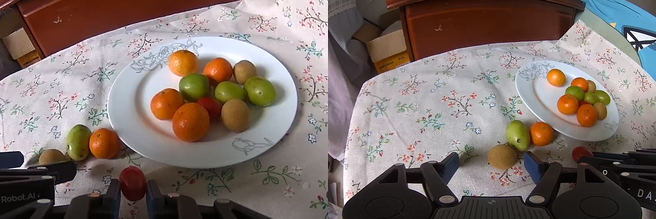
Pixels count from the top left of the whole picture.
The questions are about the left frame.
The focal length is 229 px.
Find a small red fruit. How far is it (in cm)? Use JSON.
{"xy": [133, 183], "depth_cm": 13.4}
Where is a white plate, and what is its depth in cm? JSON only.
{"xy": [134, 97], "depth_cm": 24.9}
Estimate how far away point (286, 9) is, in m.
0.250
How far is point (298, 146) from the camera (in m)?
0.159
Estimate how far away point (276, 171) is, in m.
0.155
